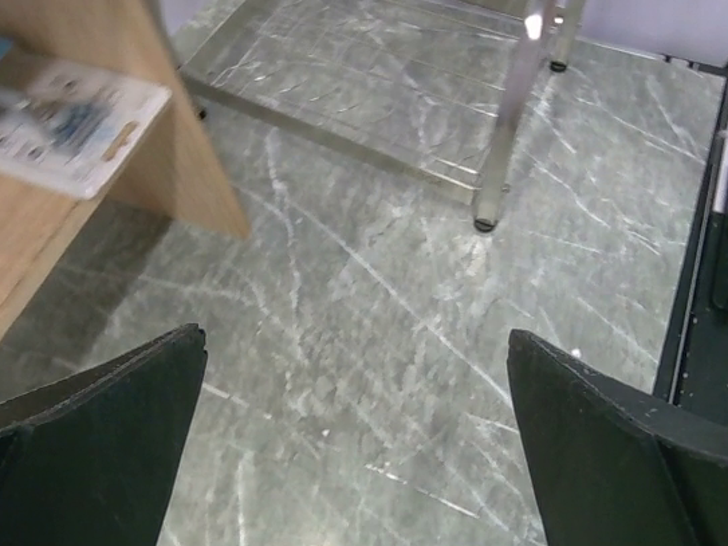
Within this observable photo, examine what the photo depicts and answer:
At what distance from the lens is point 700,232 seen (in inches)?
21.22

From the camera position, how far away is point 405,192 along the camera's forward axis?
58.9 centimetres

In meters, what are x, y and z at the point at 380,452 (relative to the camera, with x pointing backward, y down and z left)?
(-0.460, 0.158, -0.014)

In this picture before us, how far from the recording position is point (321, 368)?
1.641 ft

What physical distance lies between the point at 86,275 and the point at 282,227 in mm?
215

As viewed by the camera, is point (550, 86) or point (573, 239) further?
point (550, 86)

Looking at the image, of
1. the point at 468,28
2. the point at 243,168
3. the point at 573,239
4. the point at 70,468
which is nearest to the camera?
the point at 70,468

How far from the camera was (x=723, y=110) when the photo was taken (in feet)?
2.031

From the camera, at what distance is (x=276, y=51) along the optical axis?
2.330 ft

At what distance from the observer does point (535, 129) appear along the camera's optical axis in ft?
2.032

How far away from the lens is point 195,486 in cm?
45.8

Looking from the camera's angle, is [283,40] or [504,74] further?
[283,40]

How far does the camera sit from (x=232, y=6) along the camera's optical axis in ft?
2.516

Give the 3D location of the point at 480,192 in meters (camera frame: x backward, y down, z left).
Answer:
(-0.509, -0.078, -0.114)

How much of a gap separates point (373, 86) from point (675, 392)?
0.483 metres

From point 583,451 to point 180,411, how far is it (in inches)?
3.69

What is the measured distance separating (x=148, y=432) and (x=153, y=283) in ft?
1.561

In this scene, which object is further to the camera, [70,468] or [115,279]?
[115,279]

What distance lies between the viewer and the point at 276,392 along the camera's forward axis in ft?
1.614

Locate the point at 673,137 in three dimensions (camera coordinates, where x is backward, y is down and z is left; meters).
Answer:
(-0.601, -0.158, -0.362)

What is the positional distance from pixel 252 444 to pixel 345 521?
0.106 metres

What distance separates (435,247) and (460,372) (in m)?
0.136

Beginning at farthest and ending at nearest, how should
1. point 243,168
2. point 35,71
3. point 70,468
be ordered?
point 243,168 > point 35,71 > point 70,468
